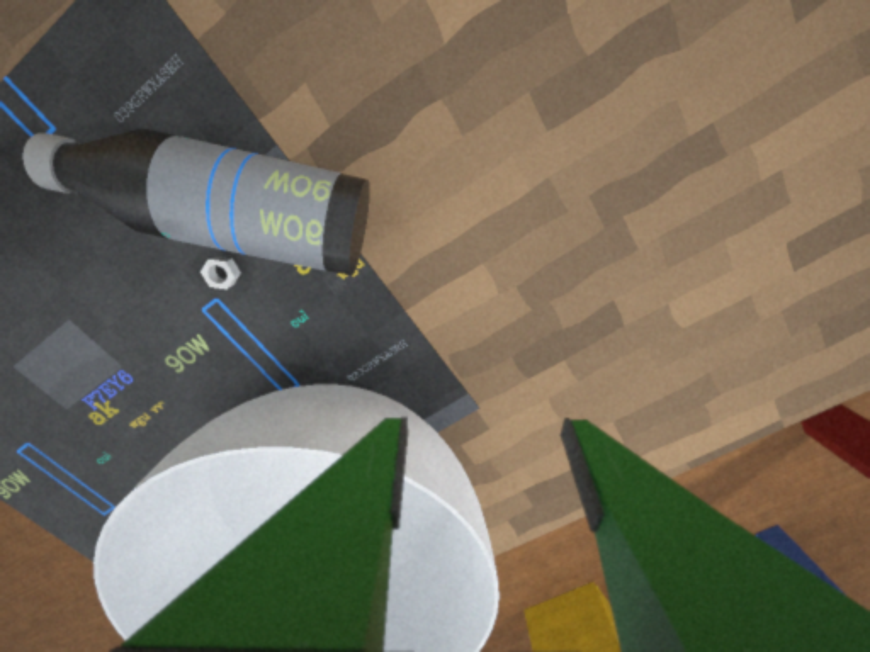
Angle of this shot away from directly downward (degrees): 22
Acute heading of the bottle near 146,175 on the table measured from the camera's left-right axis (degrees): 12
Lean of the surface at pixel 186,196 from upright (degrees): 84
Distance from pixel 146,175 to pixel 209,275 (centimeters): 8.1
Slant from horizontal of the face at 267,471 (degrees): 0
